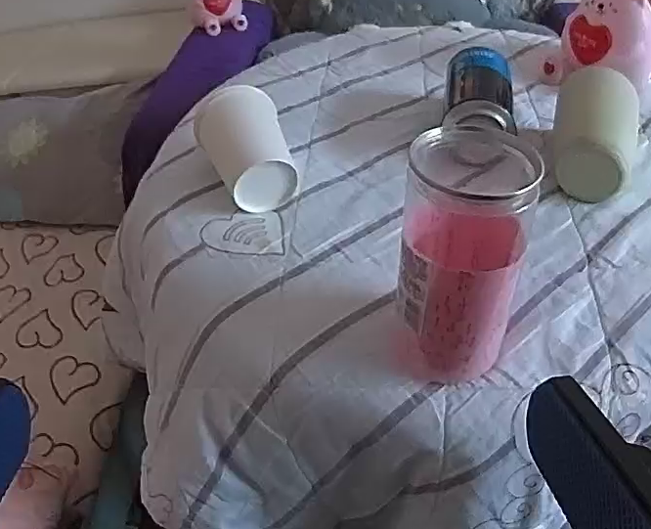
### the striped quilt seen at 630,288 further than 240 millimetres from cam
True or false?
True.

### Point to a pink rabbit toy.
606,34

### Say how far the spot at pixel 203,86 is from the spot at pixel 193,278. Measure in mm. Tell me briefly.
~614 millimetres

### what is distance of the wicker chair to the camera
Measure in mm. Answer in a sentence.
I can't see the wicker chair here.

